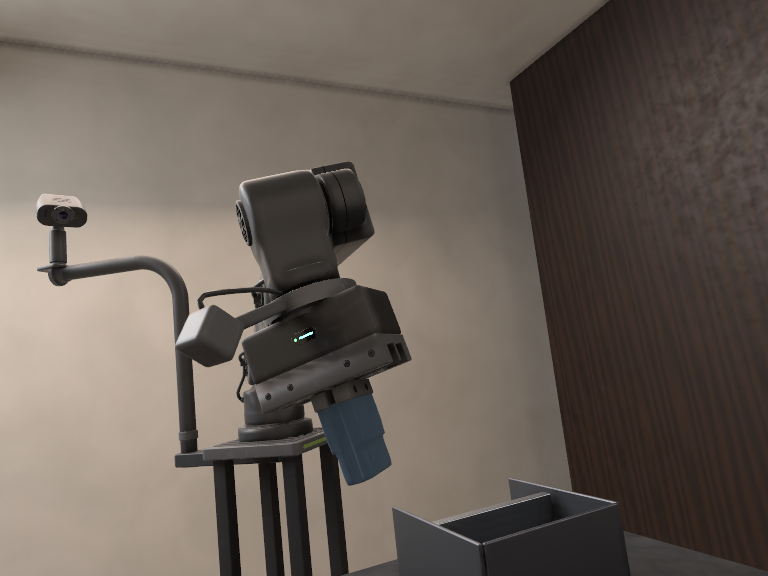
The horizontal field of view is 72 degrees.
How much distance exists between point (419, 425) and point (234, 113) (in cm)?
160.8

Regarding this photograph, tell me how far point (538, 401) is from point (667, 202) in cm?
122.2

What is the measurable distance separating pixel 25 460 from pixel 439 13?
220.7cm

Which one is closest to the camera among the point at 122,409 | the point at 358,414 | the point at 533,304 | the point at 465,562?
the point at 358,414

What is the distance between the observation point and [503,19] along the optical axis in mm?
2177

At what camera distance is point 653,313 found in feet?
6.582

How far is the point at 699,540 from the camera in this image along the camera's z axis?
1.878 meters

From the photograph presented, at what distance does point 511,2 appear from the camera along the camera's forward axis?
6.810 ft

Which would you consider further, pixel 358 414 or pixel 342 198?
pixel 342 198

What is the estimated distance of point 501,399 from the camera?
263.8cm

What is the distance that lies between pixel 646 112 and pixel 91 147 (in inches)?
83.17

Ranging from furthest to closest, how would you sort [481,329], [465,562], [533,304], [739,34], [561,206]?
[533,304] > [481,329] > [561,206] > [739,34] > [465,562]

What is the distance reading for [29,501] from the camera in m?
1.767

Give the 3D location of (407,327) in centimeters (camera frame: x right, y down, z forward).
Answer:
(11.0, 18.5, 248.4)

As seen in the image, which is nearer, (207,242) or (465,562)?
(465,562)

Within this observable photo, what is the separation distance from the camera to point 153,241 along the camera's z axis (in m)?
2.073

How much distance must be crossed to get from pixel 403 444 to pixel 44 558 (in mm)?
1372

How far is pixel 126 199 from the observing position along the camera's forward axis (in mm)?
2058

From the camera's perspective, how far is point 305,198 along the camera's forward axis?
0.371 metres

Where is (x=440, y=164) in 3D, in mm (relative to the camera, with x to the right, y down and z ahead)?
(290, -634, 2729)

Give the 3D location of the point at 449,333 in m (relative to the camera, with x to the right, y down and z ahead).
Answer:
(0.318, 0.221, 2.576)

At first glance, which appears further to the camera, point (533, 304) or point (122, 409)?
point (533, 304)

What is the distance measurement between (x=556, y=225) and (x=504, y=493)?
1296 millimetres
